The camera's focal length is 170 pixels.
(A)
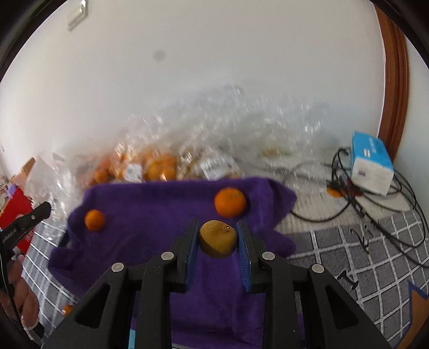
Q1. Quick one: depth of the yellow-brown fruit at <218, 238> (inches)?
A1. 3.7

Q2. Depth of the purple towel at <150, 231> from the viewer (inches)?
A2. 8.6

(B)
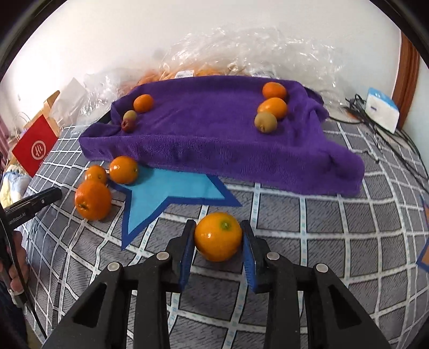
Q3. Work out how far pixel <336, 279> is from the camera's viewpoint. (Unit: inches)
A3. 2.1

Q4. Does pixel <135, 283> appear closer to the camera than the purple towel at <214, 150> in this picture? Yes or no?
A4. yes

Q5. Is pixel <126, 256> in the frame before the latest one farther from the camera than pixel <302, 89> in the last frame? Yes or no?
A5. no

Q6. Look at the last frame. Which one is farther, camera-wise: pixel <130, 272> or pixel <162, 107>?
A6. pixel <162, 107>

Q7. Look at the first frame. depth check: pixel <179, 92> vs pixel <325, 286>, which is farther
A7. pixel <179, 92>

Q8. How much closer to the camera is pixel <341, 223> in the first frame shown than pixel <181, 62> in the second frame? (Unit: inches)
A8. 6.0

